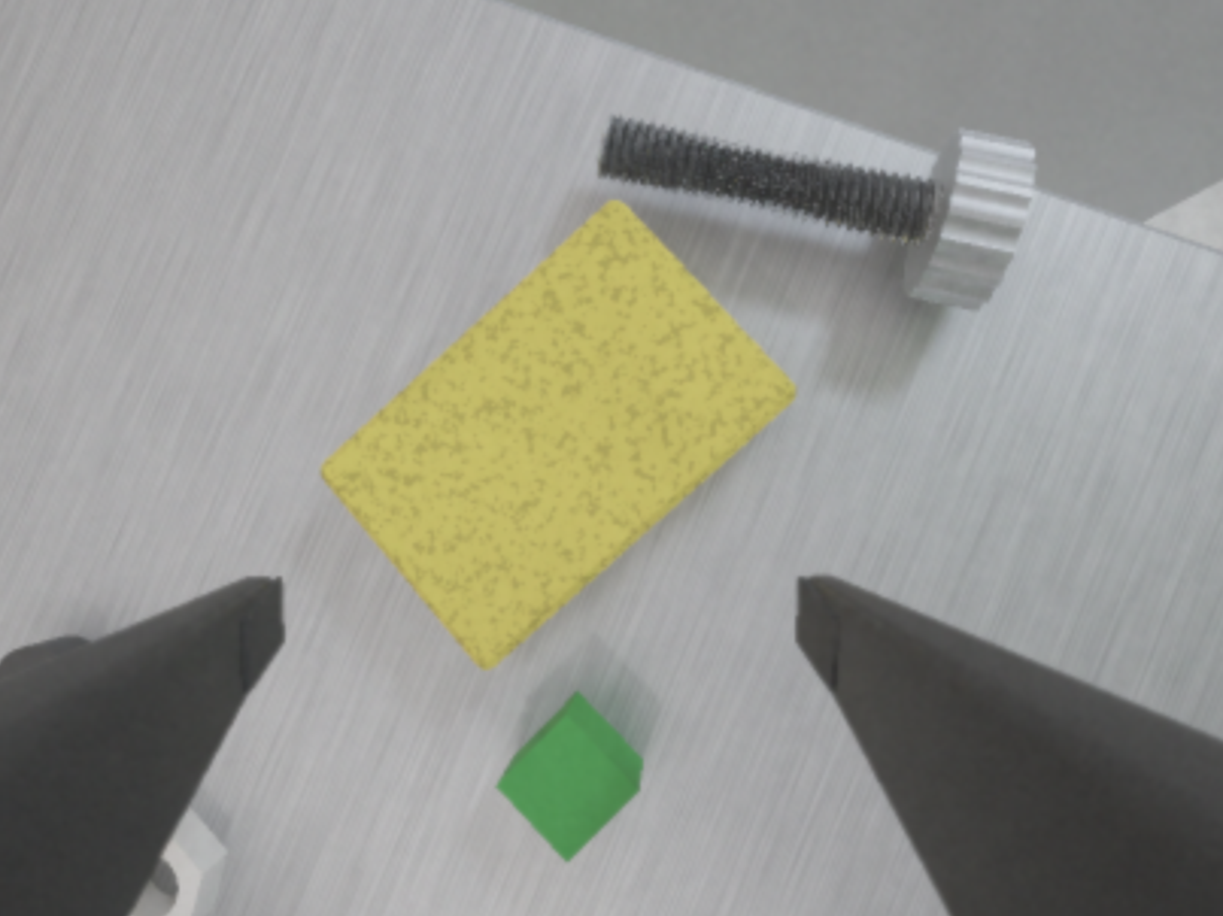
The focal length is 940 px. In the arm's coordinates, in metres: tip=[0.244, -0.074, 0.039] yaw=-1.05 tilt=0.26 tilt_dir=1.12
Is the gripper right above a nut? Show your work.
Nut: pixel (195, 875)
Going straight down, the gripper lands at: (573, 576)
Error right in the picture ~ -0.095 m
Error up in the picture ~ -0.075 m
Picture right, in the arm's axes = (cos(yaw), sin(yaw)) = (cos(-1.05), sin(-1.05)) = (0.498, -0.867)
Picture up, in the arm's axes = (-sin(yaw), cos(yaw)) = (0.867, 0.498)
Move = error right * picture right + error up * picture up = -0.095 * (0.498, -0.867) + (-0.075) * (0.867, 0.498) = (-0.112, 0.045) m
Goal = tip + move = (0.244, -0.074) + (-0.112, 0.045) = (0.132, -0.029) m
Length of the move = sqrt((-0.112)**2 + 0.045**2) = 0.121 m
Lined up (within 0.02 m)? 0.121 >= 0.02, so no
